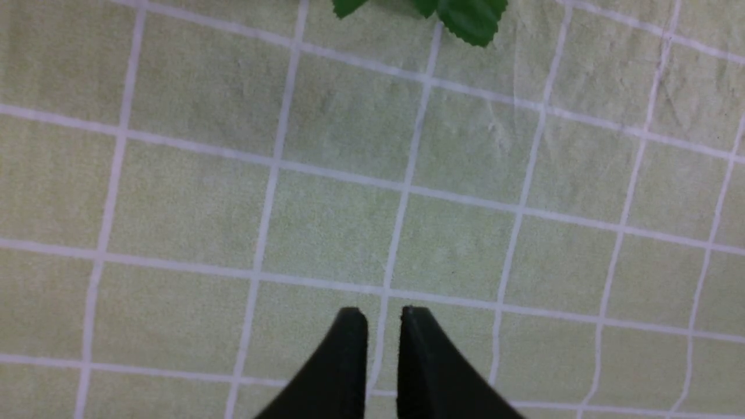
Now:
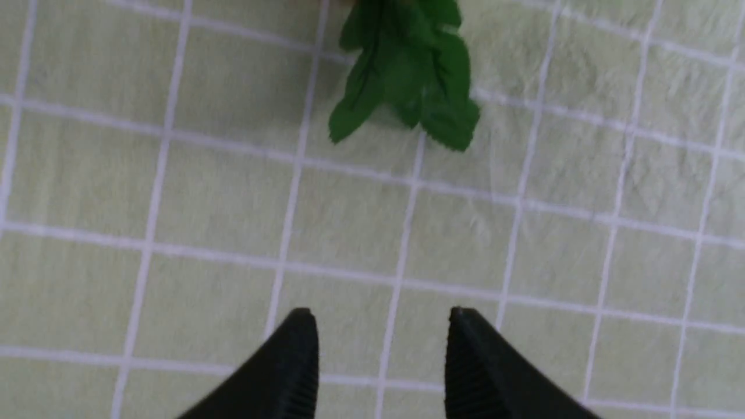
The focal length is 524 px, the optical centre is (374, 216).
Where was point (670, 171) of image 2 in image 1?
[707, 81]
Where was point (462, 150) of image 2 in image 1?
[483, 46]
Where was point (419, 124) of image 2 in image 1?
[435, 14]
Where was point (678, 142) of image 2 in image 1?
[718, 53]
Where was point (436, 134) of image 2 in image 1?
[454, 26]
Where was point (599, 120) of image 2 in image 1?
[635, 22]
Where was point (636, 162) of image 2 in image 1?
[672, 68]
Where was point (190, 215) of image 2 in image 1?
[171, 100]
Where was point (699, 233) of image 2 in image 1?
[732, 153]
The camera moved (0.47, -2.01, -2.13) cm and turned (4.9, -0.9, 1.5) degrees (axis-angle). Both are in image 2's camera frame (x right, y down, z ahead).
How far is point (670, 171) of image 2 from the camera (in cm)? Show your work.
Same point in image 1: (707, 81)
Lens distortion: small
Without the rotation = (707, 81) rotated by (-4.9, 0.9, -1.5) degrees = (709, 118)
Disparity in y = 118 - 171 = -53 px
Pixels from centre = 118 - 216 = -98 px
Depth = (focal length × move down - pixels from centre × move ahead) / disparity = (524 × (-2.01) - (-98) × (-2.13)) / (-53) = (-1053.24 - 208.74) / (-53) = -1261.98 / (-53) = 23.8 cm
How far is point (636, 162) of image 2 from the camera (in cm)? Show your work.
Same point in image 1: (672, 68)
Lens distortion: small
Without the rotation = (672, 68) rotated by (-4.9, 0.9, -1.5) degrees = (673, 107)
Disparity in y = 107 - 162 = -55 px
Pixels from centre = 107 - 216 = -109 px
Depth = (focal length × move down - pixels from centre × move ahead) / disparity = (524 × (-2.01) - (-109) × (-2.13)) / (-55) = (-1053.24 - 232.17) / (-55) = -1285.41 / (-55) = 23.4 cm
